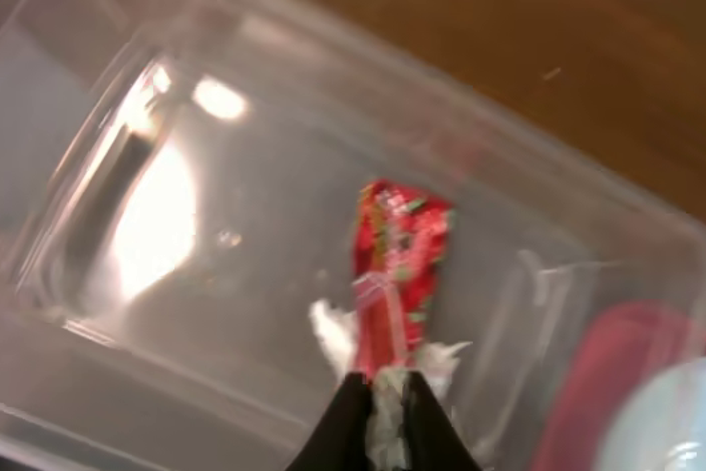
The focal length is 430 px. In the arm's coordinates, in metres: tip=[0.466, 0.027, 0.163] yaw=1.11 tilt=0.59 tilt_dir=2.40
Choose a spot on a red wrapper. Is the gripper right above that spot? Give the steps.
Red wrapper: at (404, 215)
Spot straight below the gripper: (340, 332)
Error right in the picture ≈ 0.038 m
Error up in the picture ≈ 0.066 m
Picture right, in the arm's axes = (cos(yaw), sin(yaw)) = (cos(1.11), sin(1.11)) = (0.445, 0.896)
Picture up, in the arm's axes = (-sin(yaw), cos(yaw)) = (-0.896, 0.445)
Move = error right · picture right + error up · picture up = 0.038 · (0.445, 0.896) + 0.066 · (-0.896, 0.445) = (-0.042, 0.063) m
New position = tip + move = (0.466, 0.027) + (-0.042, 0.063) = (0.424, 0.090) m
Distance to move = √((-0.042)² + 0.063²) = 0.076 m
Lined up (within 0.02 m)? 0.076 ≥ 0.02, so no
